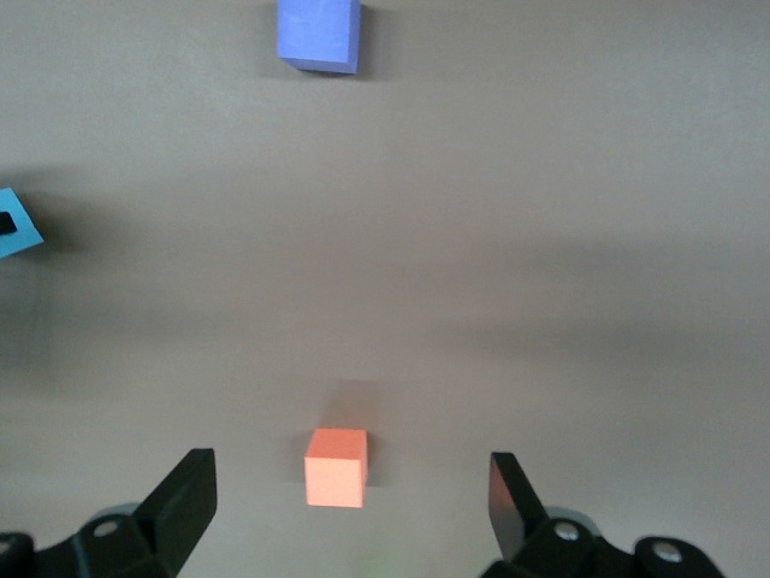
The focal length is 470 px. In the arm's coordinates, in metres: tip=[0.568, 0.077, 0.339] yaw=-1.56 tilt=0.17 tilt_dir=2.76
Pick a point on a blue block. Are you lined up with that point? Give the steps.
Blue block: at (319, 30)
Spot straight below the gripper: (395, 261)
Offset right in the image ≈ -0.060 m
Offset up in the image ≈ 0.206 m
Image right, in the arm's axes = (cos(yaw), sin(yaw)) = (cos(-1.56), sin(-1.56)) = (0.011, -1.000)
Image up, in the arm's axes = (-sin(yaw), cos(yaw)) = (1.000, 0.011)
Move = offset right × image right + offset up × image up = -0.060 × (0.011, -1.000) + 0.206 × (1.000, 0.011) = (0.205, 0.062) m
Target = tip + move = (0.568, 0.077) + (0.205, 0.062) = (0.773, 0.139) m
Distance to move = √(0.205² + 0.062²) = 0.214 m
Lined up (within 0.02 m)? 0.214 ≥ 0.02, so no
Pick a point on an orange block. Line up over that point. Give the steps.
Orange block: at (335, 458)
Spot straight below the gripper: (395, 261)
Offset right in the image ≈ -0.064 m
Offset up in the image ≈ -0.208 m
Image right, in the arm's axes = (cos(yaw), sin(yaw)) = (cos(-1.56), sin(-1.56)) = (0.011, -1.000)
Image up, in the arm's axes = (-sin(yaw), cos(yaw)) = (1.000, 0.011)
Move = offset right × image right + offset up × image up = -0.064 × (0.011, -1.000) + (-0.208) × (1.000, 0.011) = (-0.209, 0.062) m
Target = tip + move = (0.568, 0.077) + (-0.209, 0.062) = (0.359, 0.139) m
Distance to move = √((-0.209)² + 0.062²) = 0.218 m
Lined up to begin with (within 0.02 m)? 0.218 ≥ 0.02, so no
